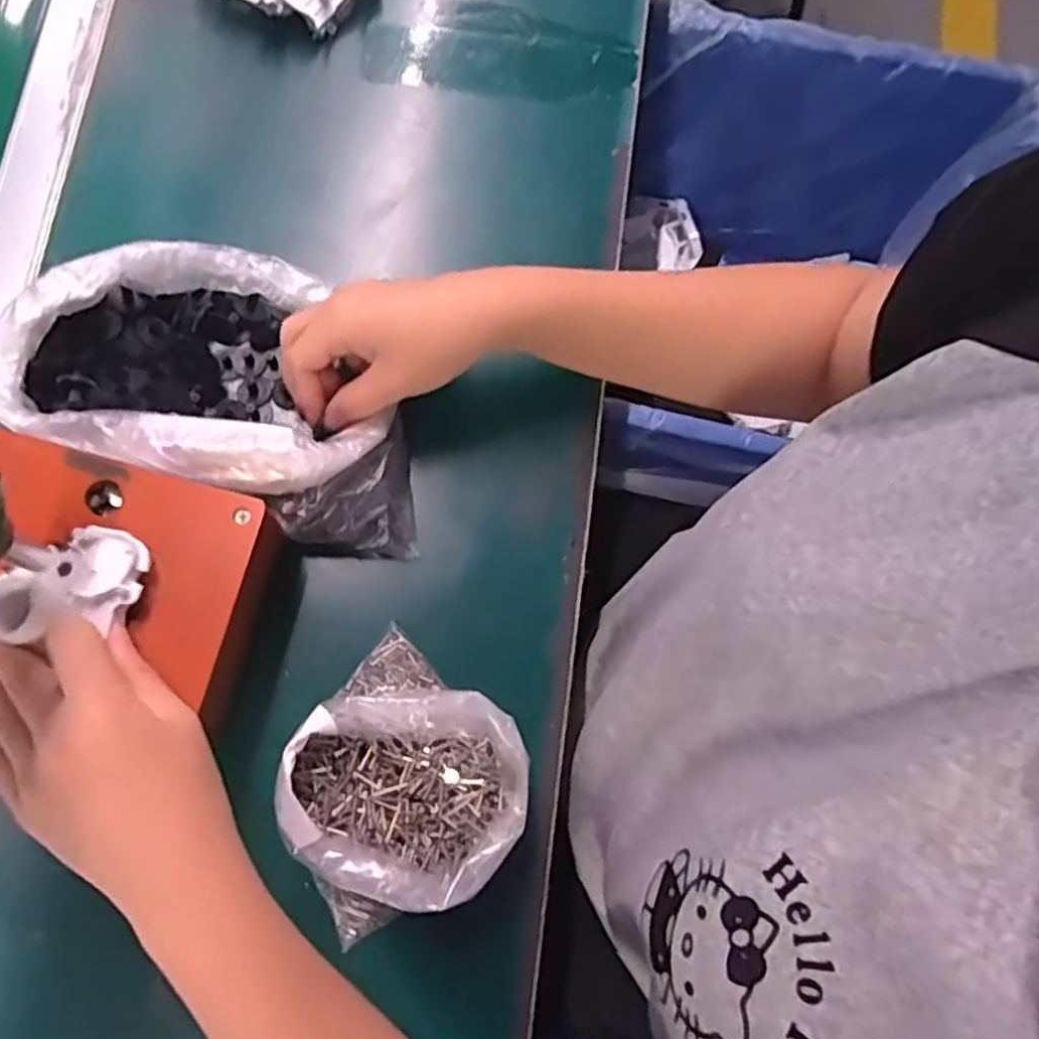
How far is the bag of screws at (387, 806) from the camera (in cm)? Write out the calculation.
Edge pixels: (514, 720), (332, 917)
Physical size ≈ 13.2 cm
Apparent size = √((514 − 332)² + (917 − 720)²) = 268 px
Focal length ≈ 730 px
Depth = focal length × physical size / apparent size = 730 × 13.2 / 268 = 36.0 cm
